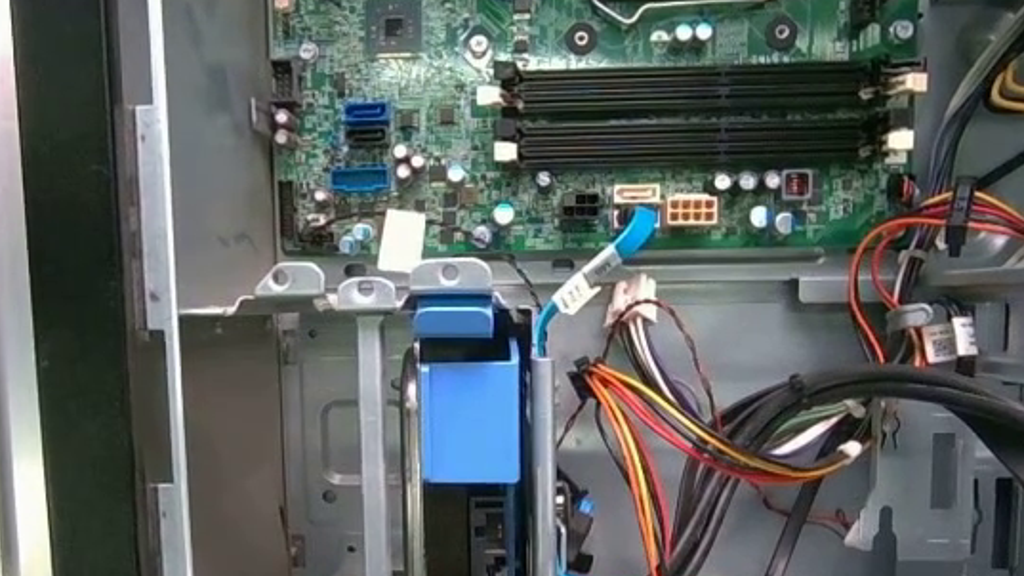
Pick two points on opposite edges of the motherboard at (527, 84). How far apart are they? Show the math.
Actual size ≈ 23.8 cm
Endpoints: (273, 84), (923, 84)
Size in pixels = 923 - 273 = 650 px
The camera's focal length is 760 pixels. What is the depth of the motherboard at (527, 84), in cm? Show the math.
Distance from the camera = focal length · actual size / size in pixels = 760 · 23.8 / 650 = 27.8 cm
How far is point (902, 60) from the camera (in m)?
0.278
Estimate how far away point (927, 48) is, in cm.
29.0
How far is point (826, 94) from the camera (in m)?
0.280
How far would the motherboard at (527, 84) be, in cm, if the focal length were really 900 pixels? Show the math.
Distance from the camera = focal length · actual size / size in pixels = 900 · 23.8 / 650 = 33.0 cm
